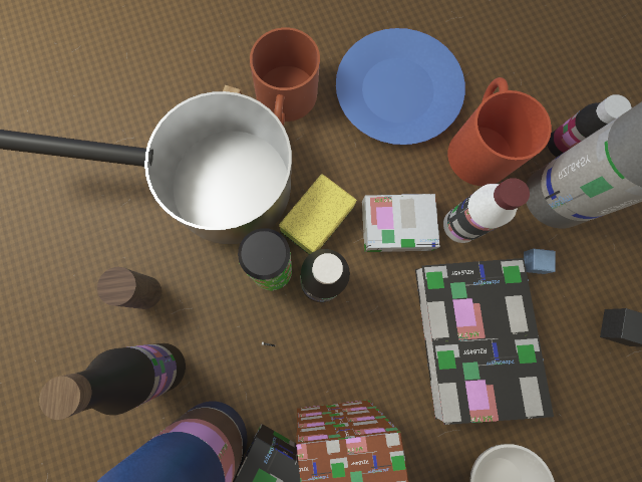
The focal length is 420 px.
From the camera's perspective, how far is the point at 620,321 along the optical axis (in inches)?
20.74

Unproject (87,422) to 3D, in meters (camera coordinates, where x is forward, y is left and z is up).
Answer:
(0.496, 0.289, -0.224)

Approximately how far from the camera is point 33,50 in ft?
1.948

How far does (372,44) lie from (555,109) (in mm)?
272

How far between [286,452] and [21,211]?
1.542ft

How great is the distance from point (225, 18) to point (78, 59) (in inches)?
8.91

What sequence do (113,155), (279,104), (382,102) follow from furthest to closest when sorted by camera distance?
(382,102)
(279,104)
(113,155)

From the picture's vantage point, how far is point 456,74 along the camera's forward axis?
0.601m

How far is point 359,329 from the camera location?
53.8 centimetres

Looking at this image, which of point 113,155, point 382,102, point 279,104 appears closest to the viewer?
point 113,155

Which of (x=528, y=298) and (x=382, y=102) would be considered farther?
(x=382, y=102)

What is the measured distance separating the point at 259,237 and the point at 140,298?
17.0cm

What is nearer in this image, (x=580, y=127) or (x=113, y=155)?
(x=113, y=155)

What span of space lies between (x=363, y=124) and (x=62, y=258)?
44.6 centimetres

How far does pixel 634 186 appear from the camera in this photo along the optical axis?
43.0 centimetres

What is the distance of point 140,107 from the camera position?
584 millimetres

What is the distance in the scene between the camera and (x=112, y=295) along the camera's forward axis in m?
0.442

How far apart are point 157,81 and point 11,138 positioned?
221 millimetres

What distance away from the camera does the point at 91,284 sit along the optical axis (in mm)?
530

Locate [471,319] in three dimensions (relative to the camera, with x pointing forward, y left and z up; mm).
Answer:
(517, -180, -95)

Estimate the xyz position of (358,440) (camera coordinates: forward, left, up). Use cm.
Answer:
(35.8, -3.1, -16.9)

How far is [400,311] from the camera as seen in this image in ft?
1.789

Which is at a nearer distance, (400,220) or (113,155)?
(113,155)
